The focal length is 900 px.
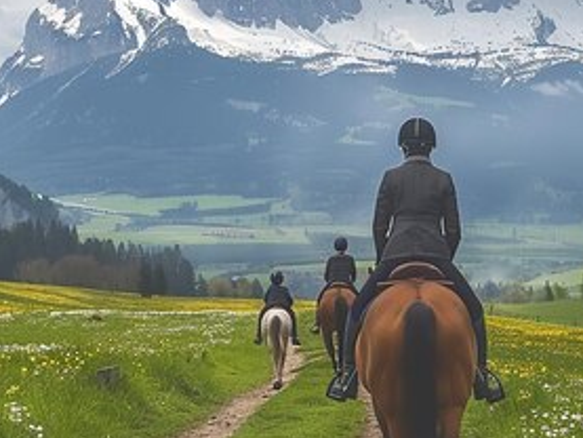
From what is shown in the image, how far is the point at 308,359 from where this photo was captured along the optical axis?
1316 inches

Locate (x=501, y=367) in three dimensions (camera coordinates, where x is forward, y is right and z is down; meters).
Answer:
(27.68, 6.40, 4.53)

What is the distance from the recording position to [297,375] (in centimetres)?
2757

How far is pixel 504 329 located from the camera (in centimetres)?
6974

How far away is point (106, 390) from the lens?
1724cm

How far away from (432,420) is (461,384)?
530mm

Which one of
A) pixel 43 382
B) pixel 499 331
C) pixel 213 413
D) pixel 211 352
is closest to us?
pixel 43 382

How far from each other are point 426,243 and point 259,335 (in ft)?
52.2

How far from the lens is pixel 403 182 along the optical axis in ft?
35.6

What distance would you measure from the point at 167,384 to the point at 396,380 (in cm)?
1338

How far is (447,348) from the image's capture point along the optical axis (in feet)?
29.0

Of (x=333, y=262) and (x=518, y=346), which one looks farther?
(x=518, y=346)

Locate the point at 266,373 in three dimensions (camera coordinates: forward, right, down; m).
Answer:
(29.61, -0.84, 5.11)

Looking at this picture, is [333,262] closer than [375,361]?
No

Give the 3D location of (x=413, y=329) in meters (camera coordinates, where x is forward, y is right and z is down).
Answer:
(8.63, 1.16, 1.06)

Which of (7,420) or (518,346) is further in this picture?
(518,346)

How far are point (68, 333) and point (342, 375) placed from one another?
32.5m

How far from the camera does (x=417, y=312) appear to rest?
8.69 m

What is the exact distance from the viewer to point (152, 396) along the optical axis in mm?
19316

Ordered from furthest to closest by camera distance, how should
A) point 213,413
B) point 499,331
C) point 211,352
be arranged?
1. point 499,331
2. point 211,352
3. point 213,413

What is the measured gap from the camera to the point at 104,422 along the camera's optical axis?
1535 centimetres

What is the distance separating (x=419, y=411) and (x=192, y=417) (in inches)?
438

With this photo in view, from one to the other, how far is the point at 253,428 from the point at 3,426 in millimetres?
6245
